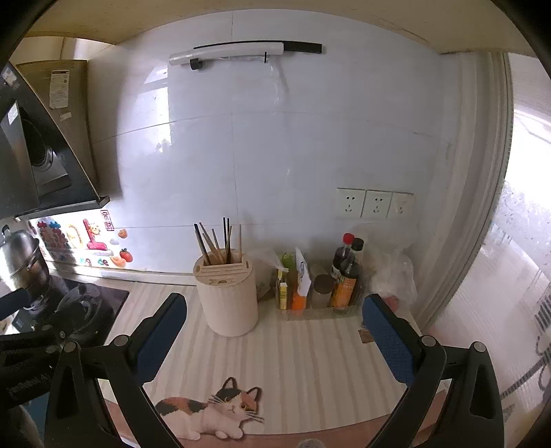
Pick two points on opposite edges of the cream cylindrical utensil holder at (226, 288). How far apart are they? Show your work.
Real size ≈ 13.8 cm
Opposite edges: (199, 298), (256, 292)
Size in the image = √((256 - 199)² + (298 - 292)²) = 57 px
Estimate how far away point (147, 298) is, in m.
0.59
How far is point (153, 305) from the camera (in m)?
0.57
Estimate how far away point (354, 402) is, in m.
0.36
